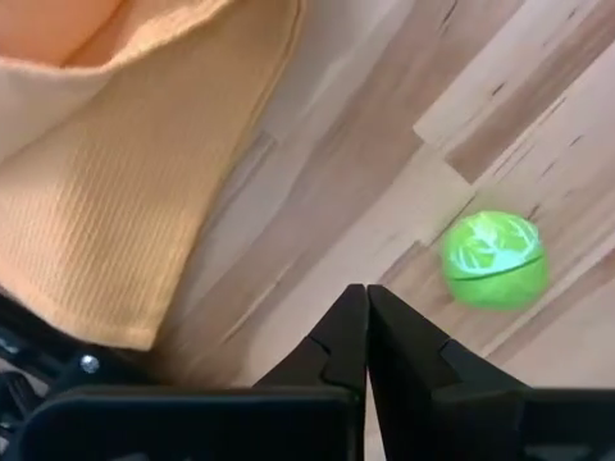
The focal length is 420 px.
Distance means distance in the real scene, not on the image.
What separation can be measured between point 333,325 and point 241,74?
0.447ft

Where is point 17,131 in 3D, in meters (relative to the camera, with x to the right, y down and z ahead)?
(-0.124, -0.043, 0.186)

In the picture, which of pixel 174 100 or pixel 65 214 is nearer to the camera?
pixel 174 100

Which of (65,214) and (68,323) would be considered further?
(68,323)

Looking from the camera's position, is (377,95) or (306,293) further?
(306,293)

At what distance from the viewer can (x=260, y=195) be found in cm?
22.0

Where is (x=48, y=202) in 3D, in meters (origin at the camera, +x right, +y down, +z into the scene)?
(-0.126, -0.013, 0.209)

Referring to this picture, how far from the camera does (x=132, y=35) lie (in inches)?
6.08

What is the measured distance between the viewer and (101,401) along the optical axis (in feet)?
0.112

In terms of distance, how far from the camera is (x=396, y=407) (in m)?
0.075

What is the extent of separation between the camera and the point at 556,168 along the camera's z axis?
0.209 meters

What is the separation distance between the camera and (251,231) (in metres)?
0.227

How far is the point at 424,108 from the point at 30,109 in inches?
6.68

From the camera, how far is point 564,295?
0.772ft

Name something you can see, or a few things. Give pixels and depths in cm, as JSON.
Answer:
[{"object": "tan-orange cloth", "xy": [90, 153], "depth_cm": 20.0}, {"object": "wooden desk", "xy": [588, 115], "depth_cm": 19.9}]

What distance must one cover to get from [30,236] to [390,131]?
189 mm

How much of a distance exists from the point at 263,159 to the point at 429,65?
3.63 inches

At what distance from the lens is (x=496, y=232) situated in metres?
0.188
